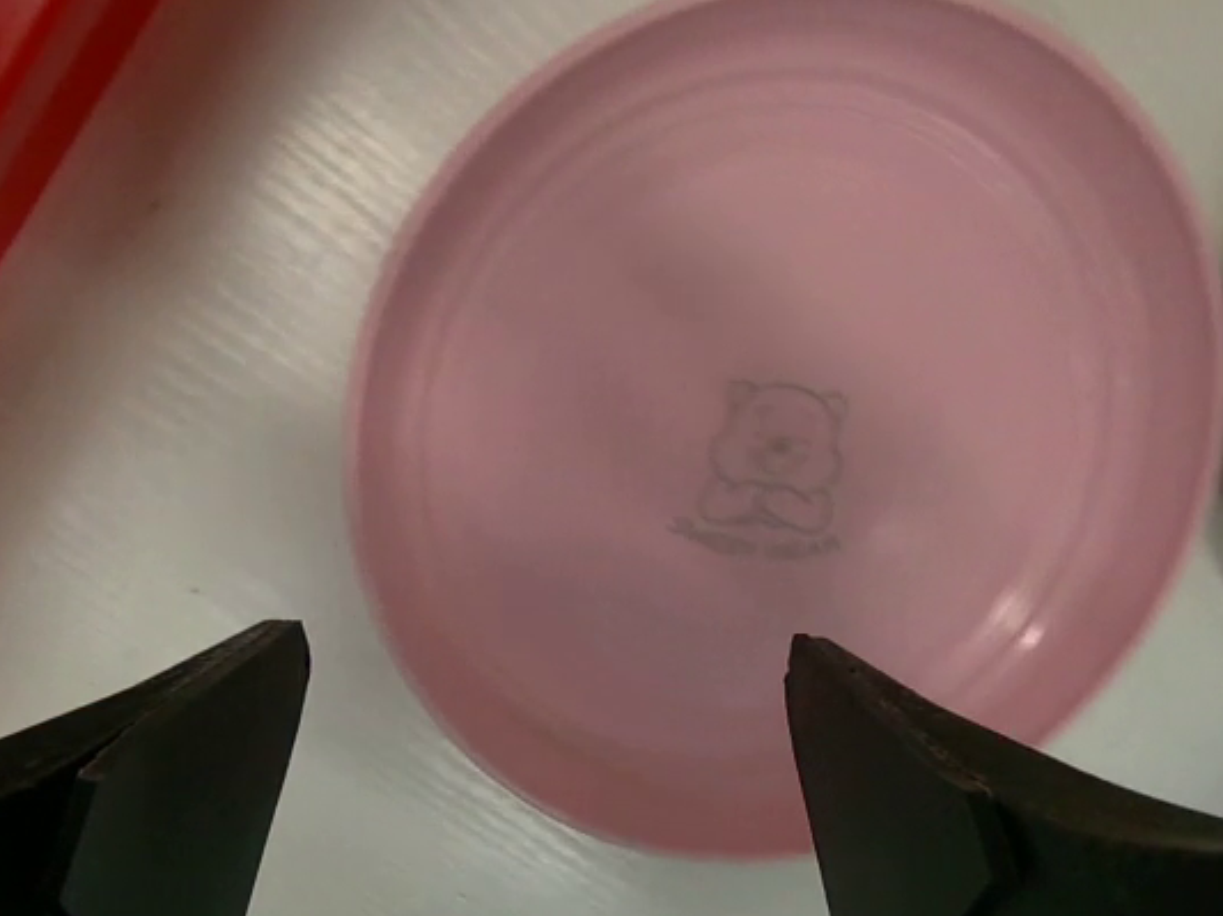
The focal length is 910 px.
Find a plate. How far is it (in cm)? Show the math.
Location: (801, 313)
Edge pixels: (372, 596), (1192, 210)
Span in the image = √((1192 - 372)² + (596 - 210)²) = 906 px
Actual span ≈ 21.6 cm
Depth = focal length × actual span / span in the image = 910 × 21.6 / 906 = 21.7 cm
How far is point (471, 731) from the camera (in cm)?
21.7
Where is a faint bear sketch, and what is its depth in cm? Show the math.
Location: (776, 448)
Edge pixels: (766, 525), (782, 384)
Span in the image = √((782 - 766)² + (525 - 384)²) = 142 px
Actual span ≈ 3.5 cm
Depth = focal length × actual span / span in the image = 910 × 3.5 / 142 = 22.4 cm
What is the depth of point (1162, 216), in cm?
21.5
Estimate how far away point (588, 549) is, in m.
0.224
